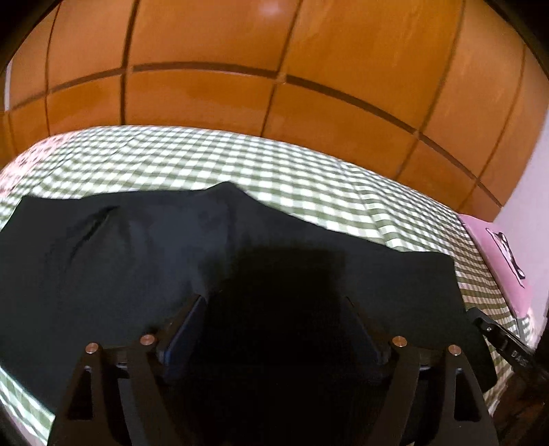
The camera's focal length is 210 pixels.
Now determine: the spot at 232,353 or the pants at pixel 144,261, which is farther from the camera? The pants at pixel 144,261.
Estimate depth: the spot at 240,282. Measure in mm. It's roughly 149 mm from the lens.
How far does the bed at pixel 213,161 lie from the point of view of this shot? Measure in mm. It's roughly 287 mm from the lens.
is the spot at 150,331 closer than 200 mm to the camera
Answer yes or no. Yes
